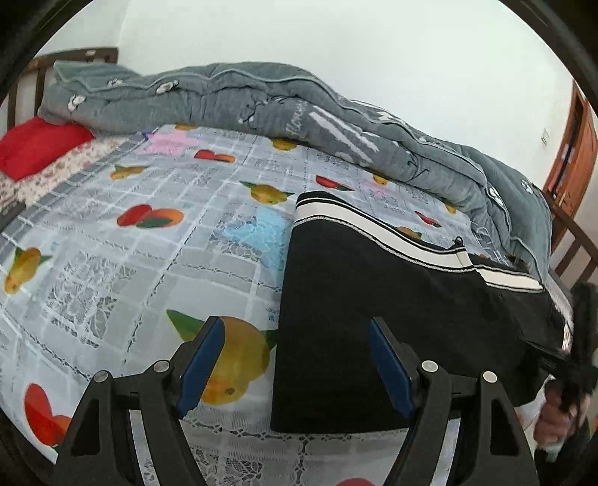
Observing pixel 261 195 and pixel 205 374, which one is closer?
pixel 205 374

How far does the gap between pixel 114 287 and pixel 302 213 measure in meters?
0.201

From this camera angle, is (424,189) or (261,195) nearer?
(261,195)

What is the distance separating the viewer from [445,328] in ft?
0.588

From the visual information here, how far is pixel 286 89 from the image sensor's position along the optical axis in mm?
459

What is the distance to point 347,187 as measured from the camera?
1.418 feet

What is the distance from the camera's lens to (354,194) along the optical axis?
417 mm

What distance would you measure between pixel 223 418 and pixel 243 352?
0.049 metres

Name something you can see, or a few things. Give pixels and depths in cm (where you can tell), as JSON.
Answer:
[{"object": "red pillow", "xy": [34, 146]}, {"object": "wooden door", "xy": [572, 150]}, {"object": "fruit-print bed sheet", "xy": [131, 243], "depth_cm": 18.2}, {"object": "grey quilt", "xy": [299, 97], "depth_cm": 46.2}]

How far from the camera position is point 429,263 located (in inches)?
9.69

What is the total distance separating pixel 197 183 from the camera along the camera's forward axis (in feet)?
0.971

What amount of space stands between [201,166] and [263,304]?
28.1cm

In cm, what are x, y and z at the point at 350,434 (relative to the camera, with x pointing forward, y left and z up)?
(11.9, -3.7, -11.8)

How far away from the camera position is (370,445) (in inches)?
4.48

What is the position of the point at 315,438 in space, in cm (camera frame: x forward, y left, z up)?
(11.4, -1.3, -11.5)

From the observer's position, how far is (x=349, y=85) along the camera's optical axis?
60.6 cm

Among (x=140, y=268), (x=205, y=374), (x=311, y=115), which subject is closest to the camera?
(x=205, y=374)

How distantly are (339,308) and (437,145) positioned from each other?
57.1 cm
